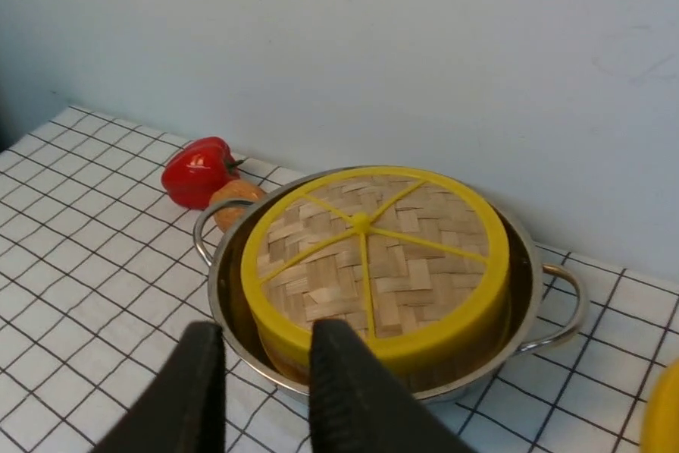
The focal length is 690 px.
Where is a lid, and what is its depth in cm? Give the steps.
Location: (377, 250)
Endpoints: (245, 250), (506, 271)
Span in the image = √((506 − 245)² + (271 − 250)²) = 262 px
Physical span ≈ 21.7 cm
Distance from the camera = focal length × physical span / span in the image = 690 × 21.7 / 262 = 57.1 cm
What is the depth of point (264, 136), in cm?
84.4
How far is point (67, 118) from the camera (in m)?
1.057
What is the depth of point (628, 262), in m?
0.634
